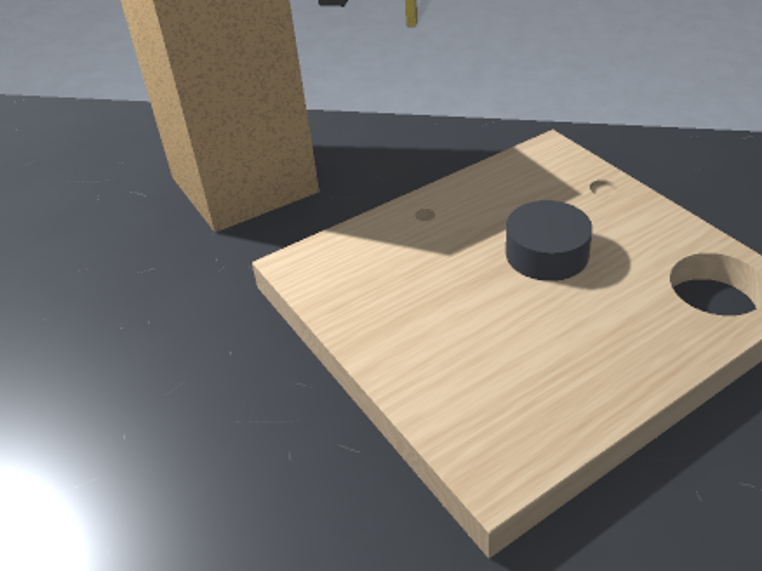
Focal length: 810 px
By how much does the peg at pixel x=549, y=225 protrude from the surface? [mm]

19

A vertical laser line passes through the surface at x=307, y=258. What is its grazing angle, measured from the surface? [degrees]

90

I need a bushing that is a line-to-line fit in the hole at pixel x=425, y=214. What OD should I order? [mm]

11

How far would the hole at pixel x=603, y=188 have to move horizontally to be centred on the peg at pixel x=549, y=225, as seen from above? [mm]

69

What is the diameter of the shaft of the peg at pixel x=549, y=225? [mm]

44

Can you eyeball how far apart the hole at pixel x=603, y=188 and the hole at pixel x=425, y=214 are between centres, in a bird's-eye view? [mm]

105

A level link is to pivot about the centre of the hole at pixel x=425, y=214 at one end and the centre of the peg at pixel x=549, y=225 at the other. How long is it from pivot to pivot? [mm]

74

